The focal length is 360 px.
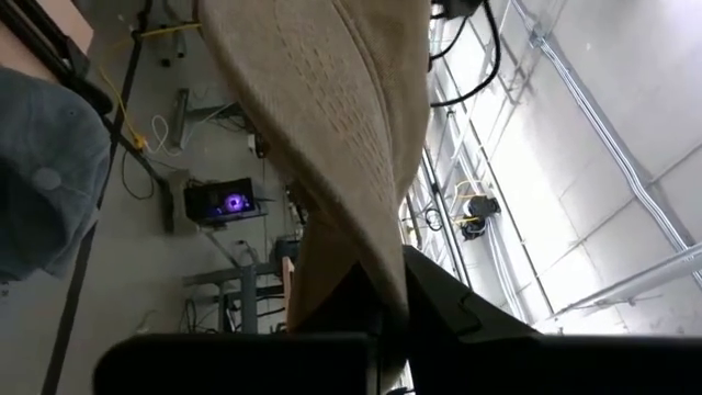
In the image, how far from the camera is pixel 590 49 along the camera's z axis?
2626 millimetres

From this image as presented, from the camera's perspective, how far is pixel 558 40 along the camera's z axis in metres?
2.91

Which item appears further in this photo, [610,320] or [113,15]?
[610,320]

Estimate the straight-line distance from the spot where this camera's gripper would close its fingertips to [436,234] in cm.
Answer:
481.1

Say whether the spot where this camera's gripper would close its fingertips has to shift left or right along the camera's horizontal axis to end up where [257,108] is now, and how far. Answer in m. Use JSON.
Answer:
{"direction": "left", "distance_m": 0.030}

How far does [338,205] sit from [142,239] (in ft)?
9.03

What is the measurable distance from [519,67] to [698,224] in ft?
6.75

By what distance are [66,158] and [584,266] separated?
351.8 centimetres

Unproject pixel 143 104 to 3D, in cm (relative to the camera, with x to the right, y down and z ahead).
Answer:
(-153.1, -71.0, 259.1)

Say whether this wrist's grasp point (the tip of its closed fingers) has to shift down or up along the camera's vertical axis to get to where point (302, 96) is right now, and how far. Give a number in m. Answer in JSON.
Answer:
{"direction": "up", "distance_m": 0.042}

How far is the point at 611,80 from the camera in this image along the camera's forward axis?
2.48 m

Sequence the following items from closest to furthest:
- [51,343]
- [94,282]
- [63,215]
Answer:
[63,215] → [51,343] → [94,282]

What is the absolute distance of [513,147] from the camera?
12.217ft

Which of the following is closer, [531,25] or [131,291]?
[131,291]

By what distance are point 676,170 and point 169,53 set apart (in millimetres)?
3819

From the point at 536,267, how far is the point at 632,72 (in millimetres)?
1944

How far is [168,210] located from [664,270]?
3.41 metres

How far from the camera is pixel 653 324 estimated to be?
2.36 metres

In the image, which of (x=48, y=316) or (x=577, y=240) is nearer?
(x=48, y=316)

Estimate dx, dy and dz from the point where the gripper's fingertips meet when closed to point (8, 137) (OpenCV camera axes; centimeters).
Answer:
(-28.4, -6.9, 17.1)

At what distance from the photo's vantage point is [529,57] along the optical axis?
10.921 feet

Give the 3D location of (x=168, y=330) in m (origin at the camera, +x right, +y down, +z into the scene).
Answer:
(-1.316, 0.932, 2.536)

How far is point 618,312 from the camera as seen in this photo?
8.654ft

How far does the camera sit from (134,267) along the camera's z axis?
227.0 centimetres

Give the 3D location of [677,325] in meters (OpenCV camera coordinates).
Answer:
(2.052, 0.779, 2.212)

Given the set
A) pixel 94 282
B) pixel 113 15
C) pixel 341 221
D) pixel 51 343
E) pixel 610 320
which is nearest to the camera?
pixel 341 221

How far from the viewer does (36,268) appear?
1.077 feet
